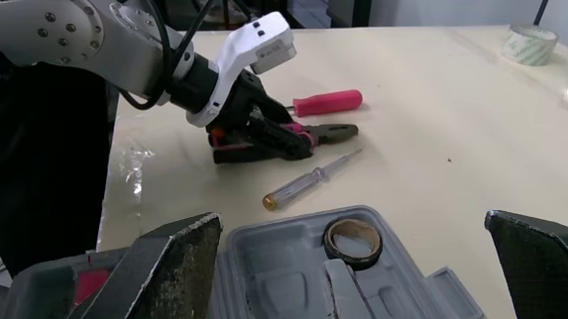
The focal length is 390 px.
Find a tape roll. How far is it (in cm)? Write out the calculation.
Position in the image: (529, 47)
Opposite edges: (508, 37), (552, 53)
Size in the image = √((552 - 508)² + (53 - 37)²) = 47 px
Physical size ≈ 8.1 cm
Distance = focal length × physical size / size in the image = 390 × 8.1 / 47 = 67.2 cm
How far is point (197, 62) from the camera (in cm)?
32.8
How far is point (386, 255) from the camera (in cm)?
29.7
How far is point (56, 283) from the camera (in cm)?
24.9
